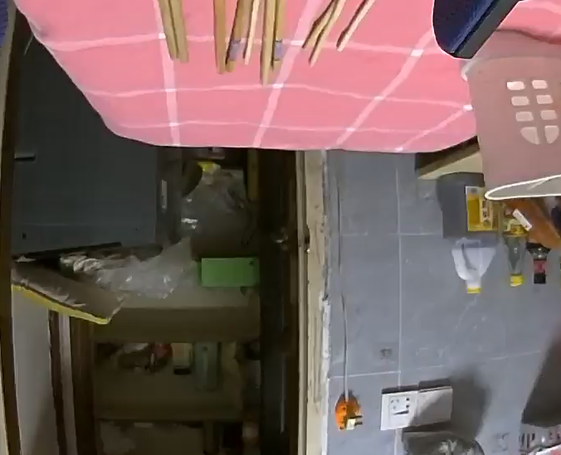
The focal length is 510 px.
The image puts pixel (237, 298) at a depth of 7.7 feet.
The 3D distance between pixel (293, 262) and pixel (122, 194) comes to 1.7 feet.
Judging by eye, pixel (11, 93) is 3.5 feet from the camera.
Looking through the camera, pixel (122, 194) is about 4.4 feet away.
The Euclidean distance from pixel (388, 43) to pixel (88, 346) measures 7.0 feet.
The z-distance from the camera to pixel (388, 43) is 1.3 feet.
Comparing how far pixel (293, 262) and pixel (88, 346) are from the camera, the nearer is pixel (293, 262).
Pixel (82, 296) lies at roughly 4.5 feet from the camera.
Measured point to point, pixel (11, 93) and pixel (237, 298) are 4.9 feet apart.
